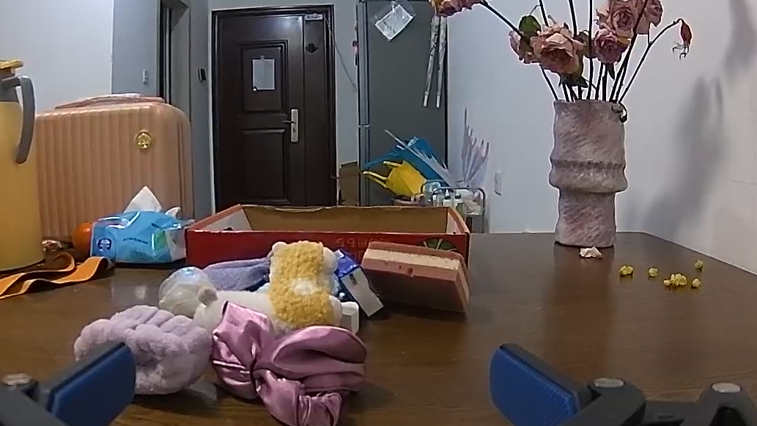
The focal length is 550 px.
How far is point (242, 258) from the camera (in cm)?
61.0
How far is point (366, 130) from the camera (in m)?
3.329
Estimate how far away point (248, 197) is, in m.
5.141
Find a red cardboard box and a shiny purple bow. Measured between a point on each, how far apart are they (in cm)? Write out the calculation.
Red cardboard box: at (205, 234), depth ≈ 61.5 cm
Shiny purple bow: at (299, 373), depth ≈ 32.8 cm
Difference across the image ≈ 13.9 cm
Depth difference = 61.5 − 32.8 = 28.7 cm
Total distance = √(difference across the image² + depth difference²) = √(13.9² + 28.7²) = 31.9 cm
